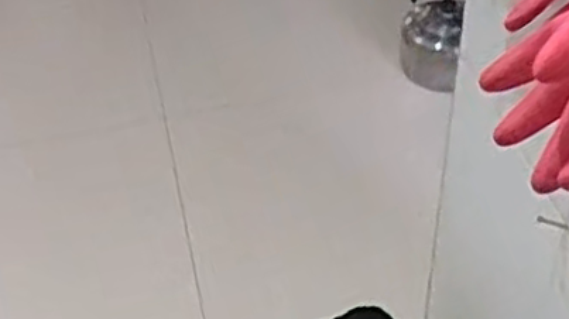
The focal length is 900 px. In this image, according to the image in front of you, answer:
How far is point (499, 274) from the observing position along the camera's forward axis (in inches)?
42.03

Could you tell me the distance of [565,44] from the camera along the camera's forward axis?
50.3cm

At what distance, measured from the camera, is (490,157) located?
103.5 centimetres

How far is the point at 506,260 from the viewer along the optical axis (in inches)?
41.80

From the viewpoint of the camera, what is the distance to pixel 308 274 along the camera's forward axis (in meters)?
1.78

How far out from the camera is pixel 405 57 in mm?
1982

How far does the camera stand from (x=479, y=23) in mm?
871
